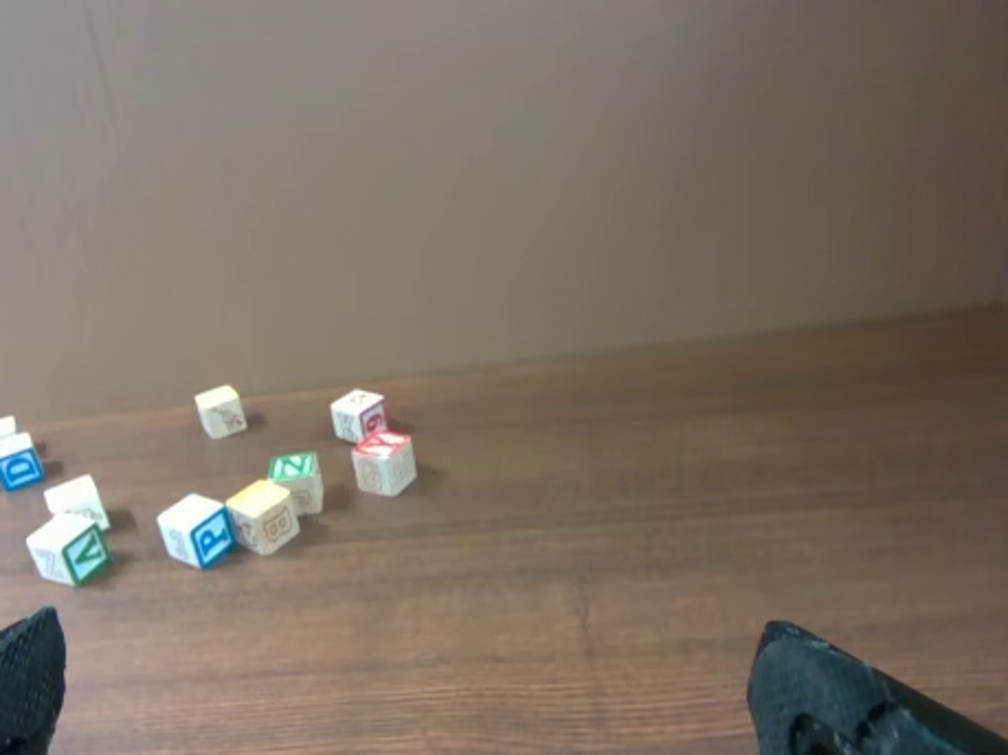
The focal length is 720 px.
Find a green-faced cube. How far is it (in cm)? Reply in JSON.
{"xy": [66, 545], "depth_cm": 42.0}
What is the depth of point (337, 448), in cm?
53.8
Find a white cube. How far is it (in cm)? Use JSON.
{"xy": [192, 523], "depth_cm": 42.0}
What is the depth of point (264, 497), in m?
0.434
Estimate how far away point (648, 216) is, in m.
0.578
